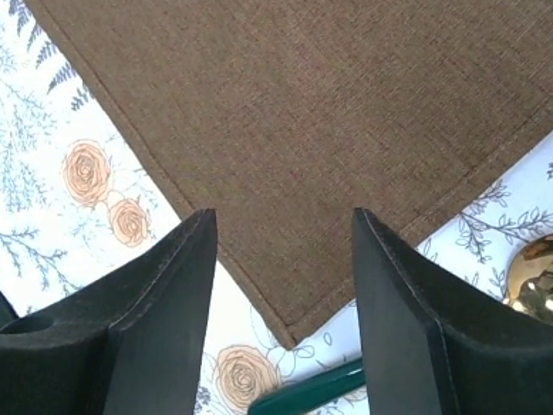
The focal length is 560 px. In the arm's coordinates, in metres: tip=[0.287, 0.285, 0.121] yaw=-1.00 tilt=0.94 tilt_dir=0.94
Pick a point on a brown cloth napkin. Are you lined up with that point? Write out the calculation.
Brown cloth napkin: at (326, 9)
Spot straight below the gripper: (391, 190)
Offset right in the image ≈ -0.029 m
Offset up in the image ≈ 0.080 m
Image right, in the arm's axes = (cos(yaw), sin(yaw)) = (cos(-1.00), sin(-1.00)) = (0.540, -0.841)
Image up, in the arm's axes = (-sin(yaw), cos(yaw)) = (0.841, 0.540)
Move = offset right × image right + offset up × image up = -0.029 × (0.540, -0.841) + 0.080 × (0.841, 0.540) = (0.052, 0.068) m
New position = tip + move = (0.287, 0.285) + (0.052, 0.068) = (0.339, 0.353) m
Distance to move = √(0.052² + 0.068²) = 0.086 m
Lined up (within 0.02 m)? 0.086 ≥ 0.02, so no
